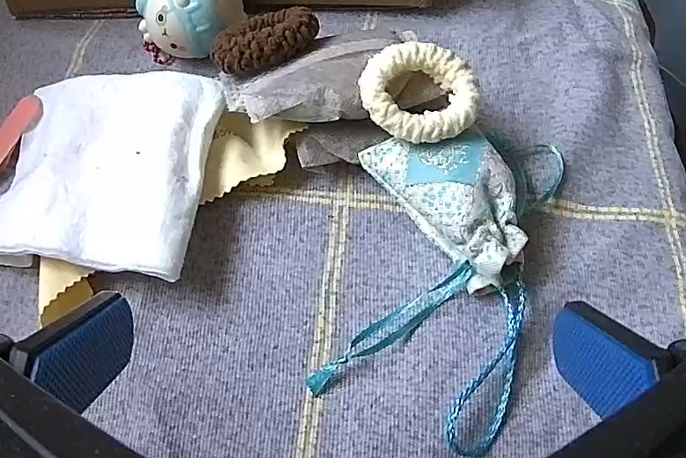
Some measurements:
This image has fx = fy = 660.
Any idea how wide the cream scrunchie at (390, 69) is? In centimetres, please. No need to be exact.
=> That'd be about 5 centimetres.
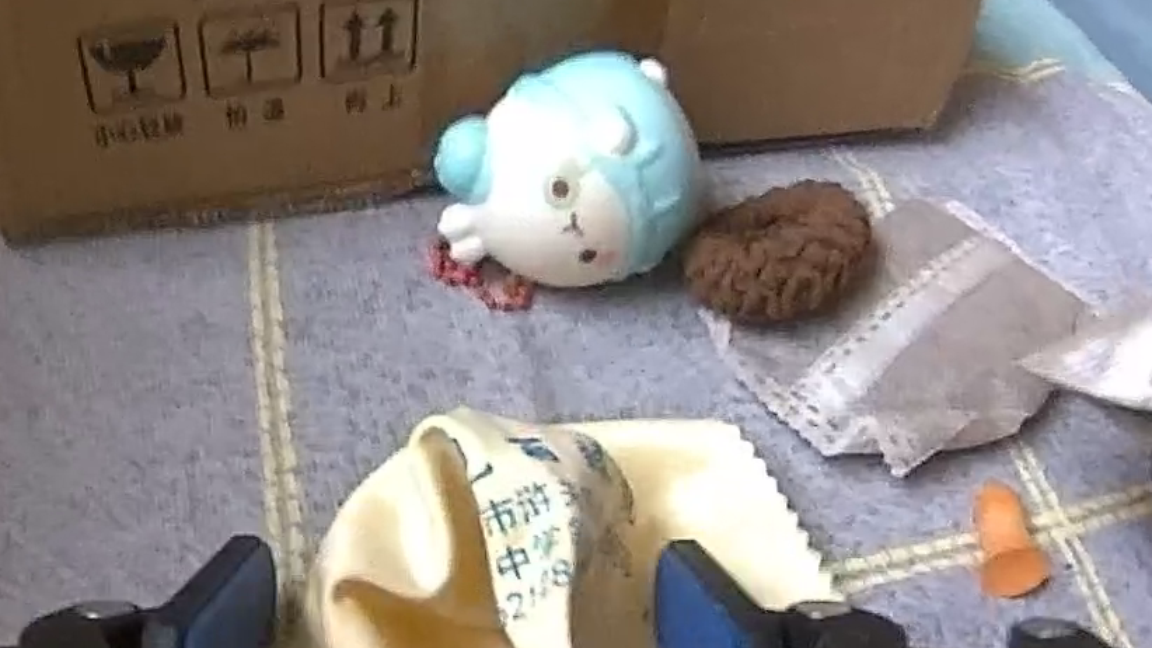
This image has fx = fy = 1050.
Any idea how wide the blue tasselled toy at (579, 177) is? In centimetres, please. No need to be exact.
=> That'd be about 5 centimetres.
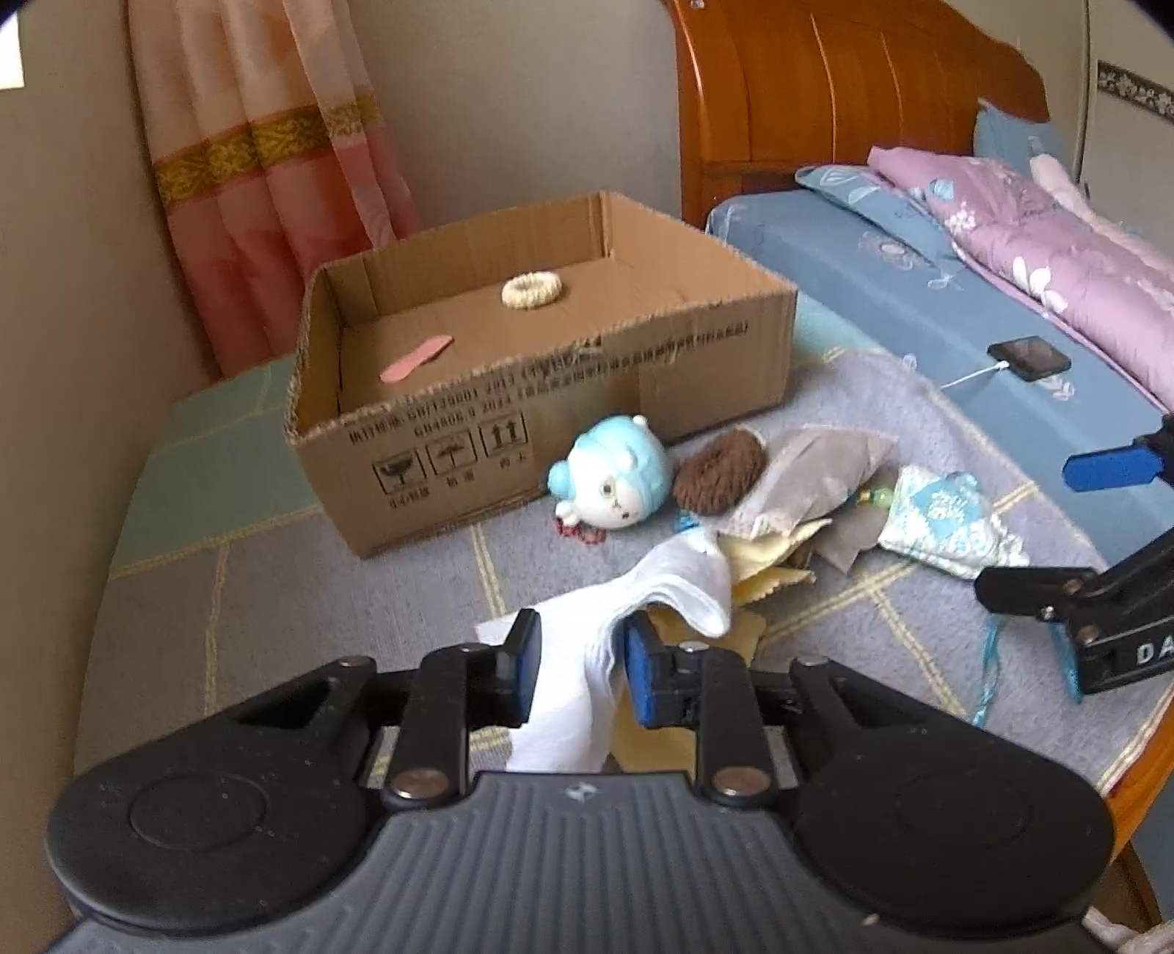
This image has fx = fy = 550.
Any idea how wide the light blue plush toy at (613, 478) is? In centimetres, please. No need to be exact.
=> That'd be about 5 centimetres.
